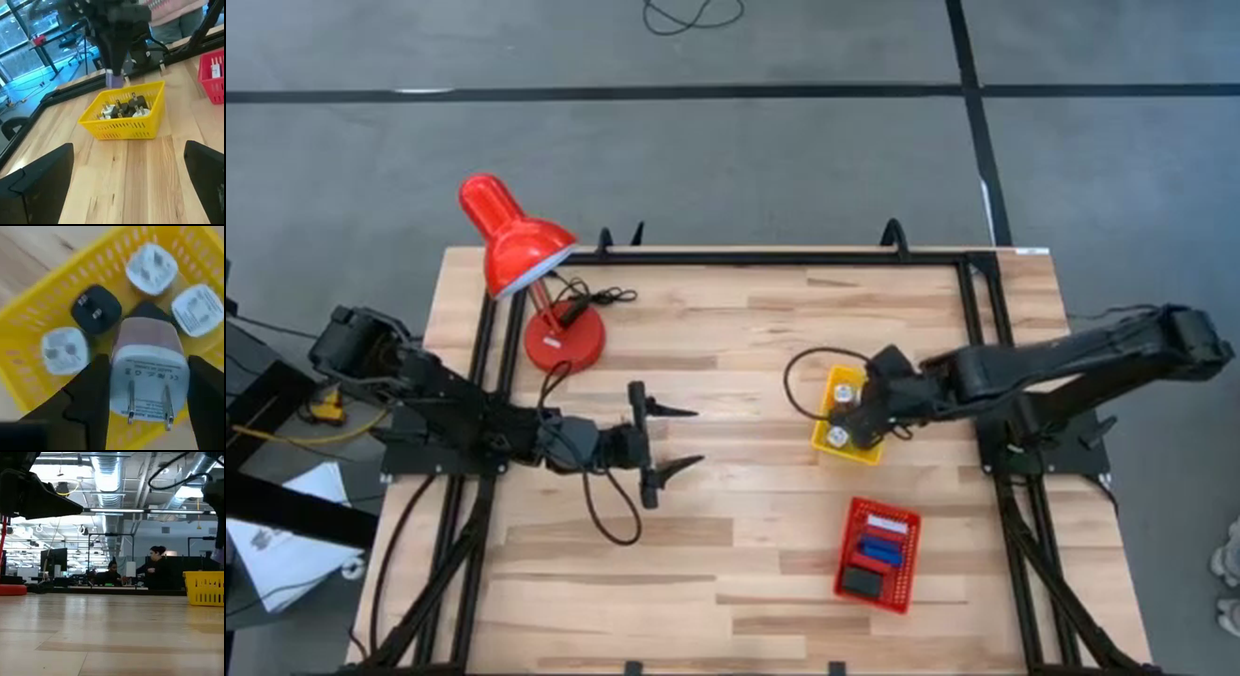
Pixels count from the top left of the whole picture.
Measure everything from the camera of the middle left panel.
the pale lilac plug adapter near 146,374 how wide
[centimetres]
2.6 centimeters
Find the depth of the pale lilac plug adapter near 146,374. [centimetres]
9.3 centimeters
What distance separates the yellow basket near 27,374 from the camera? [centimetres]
17.7 centimeters
